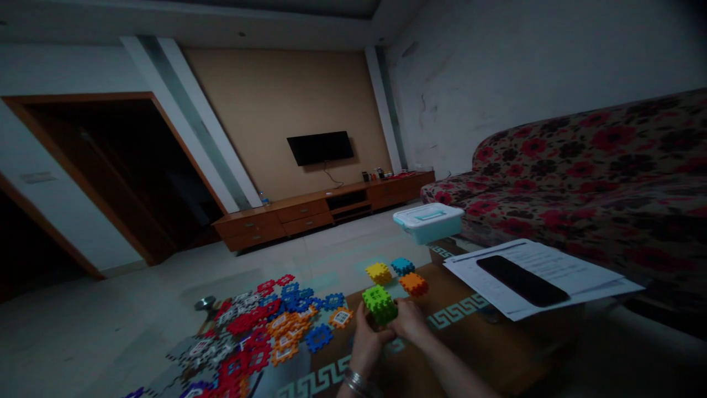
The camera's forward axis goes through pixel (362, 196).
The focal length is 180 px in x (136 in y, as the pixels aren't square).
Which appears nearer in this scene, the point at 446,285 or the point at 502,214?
the point at 446,285

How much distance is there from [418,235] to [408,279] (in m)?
0.236

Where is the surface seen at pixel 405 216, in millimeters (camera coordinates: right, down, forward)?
(180, 113, 740)

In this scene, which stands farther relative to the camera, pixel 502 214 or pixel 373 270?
pixel 502 214

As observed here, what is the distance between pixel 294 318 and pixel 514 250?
672 mm

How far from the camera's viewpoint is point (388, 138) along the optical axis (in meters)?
2.525

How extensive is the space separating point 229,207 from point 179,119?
4.014 feet

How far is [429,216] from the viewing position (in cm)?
69.0

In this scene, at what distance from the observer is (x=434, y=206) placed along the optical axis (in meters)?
0.765

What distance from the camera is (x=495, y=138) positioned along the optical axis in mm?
1404

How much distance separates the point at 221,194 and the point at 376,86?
8.221 feet

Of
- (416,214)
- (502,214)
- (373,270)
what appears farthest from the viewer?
(502,214)

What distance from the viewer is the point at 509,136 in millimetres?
1305

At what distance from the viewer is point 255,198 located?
208.7 centimetres

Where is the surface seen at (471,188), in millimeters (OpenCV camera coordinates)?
(805, -68, 1286)

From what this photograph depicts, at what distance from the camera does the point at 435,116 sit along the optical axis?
1.975 meters

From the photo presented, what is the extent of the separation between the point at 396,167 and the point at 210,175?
2.345m

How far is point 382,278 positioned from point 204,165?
87.24 inches

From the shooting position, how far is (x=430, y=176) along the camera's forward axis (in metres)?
2.538

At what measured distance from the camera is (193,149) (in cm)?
169.2

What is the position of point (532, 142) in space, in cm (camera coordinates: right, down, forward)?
(117.1, -48.5, 120.4)

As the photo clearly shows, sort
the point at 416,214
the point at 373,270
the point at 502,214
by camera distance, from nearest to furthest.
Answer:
the point at 373,270
the point at 416,214
the point at 502,214
